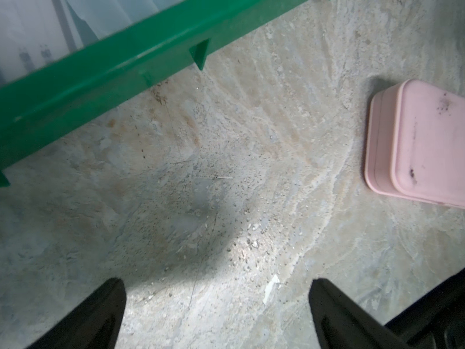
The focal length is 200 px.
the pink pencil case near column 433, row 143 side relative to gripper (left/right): Right.
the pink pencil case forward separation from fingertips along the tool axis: 92 mm.
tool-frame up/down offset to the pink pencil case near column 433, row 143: Up 38 mm.
